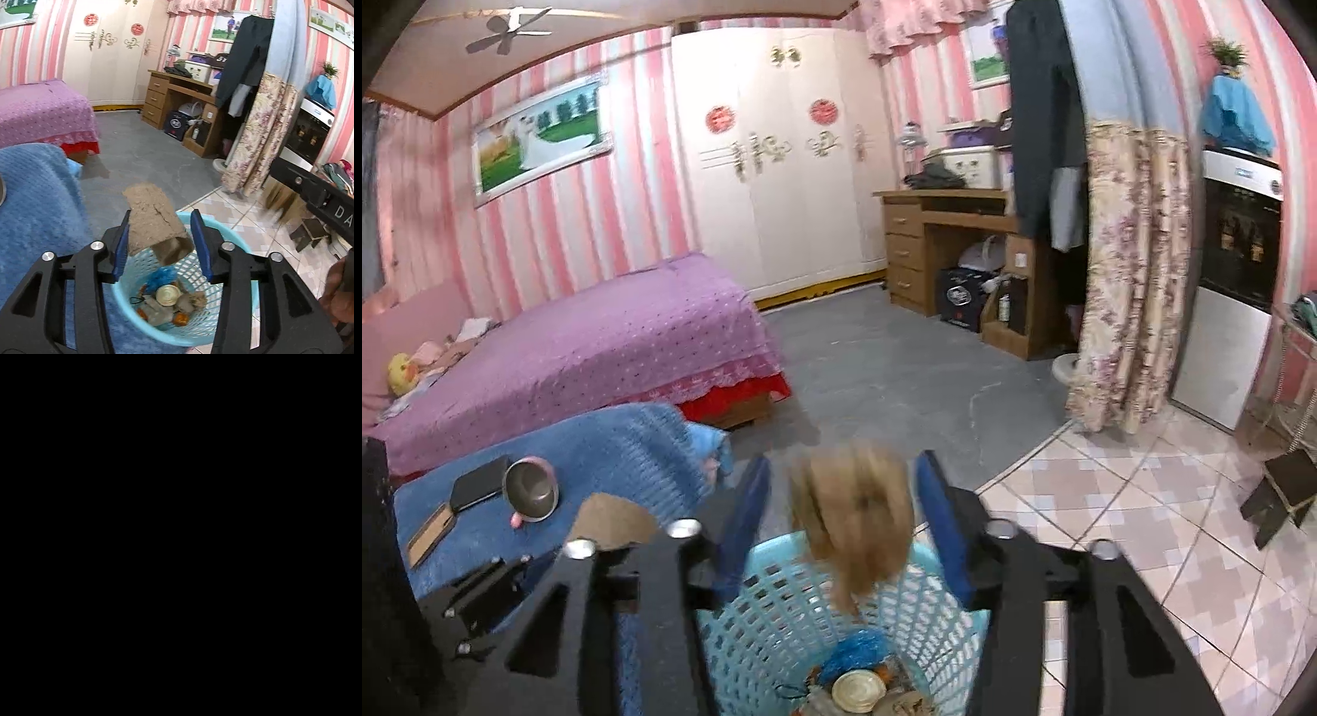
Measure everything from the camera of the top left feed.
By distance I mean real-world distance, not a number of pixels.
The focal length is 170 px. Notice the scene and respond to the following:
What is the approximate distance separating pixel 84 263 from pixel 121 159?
132.9 cm

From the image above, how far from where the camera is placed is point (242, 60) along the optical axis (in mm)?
1003

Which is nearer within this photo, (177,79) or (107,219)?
(107,219)

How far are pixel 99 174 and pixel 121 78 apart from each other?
70.19 inches

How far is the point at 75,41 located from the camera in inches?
50.37

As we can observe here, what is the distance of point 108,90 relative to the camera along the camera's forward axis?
2072mm

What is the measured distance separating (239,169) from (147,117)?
4.976 ft

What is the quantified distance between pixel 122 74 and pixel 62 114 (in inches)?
69.48

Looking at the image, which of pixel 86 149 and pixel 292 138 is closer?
pixel 86 149

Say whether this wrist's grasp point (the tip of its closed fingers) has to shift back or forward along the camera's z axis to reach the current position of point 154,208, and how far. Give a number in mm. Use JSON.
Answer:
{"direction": "back", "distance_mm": 20}

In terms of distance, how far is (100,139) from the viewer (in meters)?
1.49

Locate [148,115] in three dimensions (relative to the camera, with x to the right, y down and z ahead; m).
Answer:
(-0.380, -0.822, 2.137)

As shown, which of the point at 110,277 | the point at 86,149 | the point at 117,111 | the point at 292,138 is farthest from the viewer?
the point at 117,111

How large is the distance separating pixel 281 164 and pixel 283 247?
1.22 metres

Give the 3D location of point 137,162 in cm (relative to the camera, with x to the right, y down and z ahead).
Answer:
(-32.1, -11.6, 133.3)

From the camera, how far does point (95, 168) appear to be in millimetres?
1128

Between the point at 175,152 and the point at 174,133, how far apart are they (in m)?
0.39

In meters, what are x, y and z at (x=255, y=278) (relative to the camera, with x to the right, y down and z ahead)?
(0.040, 0.050, 0.066)

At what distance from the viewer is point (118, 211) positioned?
2.910 ft

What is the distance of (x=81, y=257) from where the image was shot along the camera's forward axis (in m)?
0.06

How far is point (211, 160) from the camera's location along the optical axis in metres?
1.74

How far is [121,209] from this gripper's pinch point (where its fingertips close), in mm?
844

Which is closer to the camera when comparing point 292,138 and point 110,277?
point 110,277

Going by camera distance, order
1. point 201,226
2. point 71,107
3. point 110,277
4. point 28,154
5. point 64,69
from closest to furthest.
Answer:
1. point 110,277
2. point 201,226
3. point 28,154
4. point 71,107
5. point 64,69

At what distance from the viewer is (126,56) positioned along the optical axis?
75.76 inches

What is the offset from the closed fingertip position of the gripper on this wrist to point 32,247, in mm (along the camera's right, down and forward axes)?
(-197, 75, 31)

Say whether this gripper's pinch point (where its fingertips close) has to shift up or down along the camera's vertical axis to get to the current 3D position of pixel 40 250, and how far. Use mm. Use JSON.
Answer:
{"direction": "down", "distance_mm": 77}
